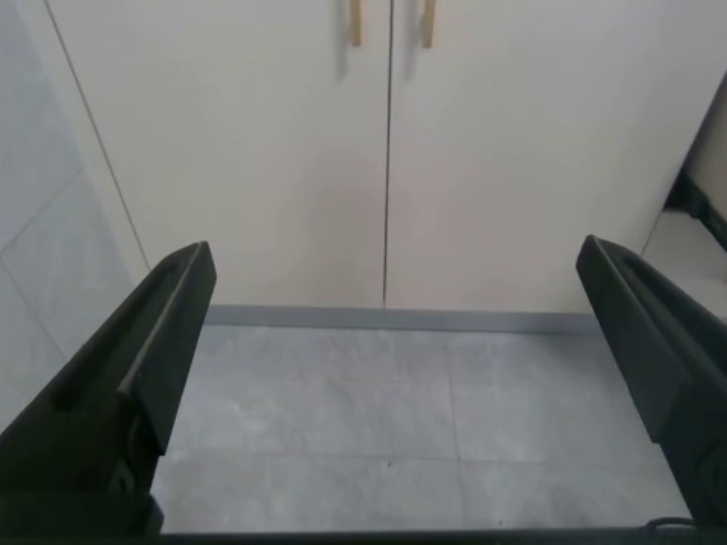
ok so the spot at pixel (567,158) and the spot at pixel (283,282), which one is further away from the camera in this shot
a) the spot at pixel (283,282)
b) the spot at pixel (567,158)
a
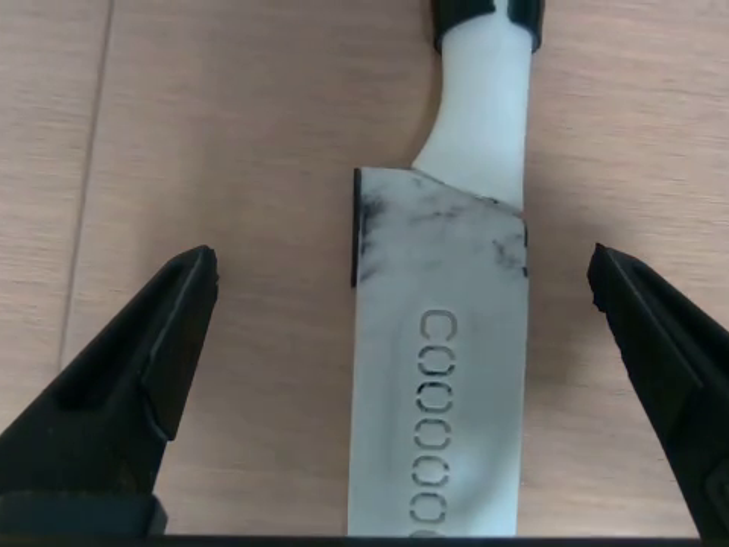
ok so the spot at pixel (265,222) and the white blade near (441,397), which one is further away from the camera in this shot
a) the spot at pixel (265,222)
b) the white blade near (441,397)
a
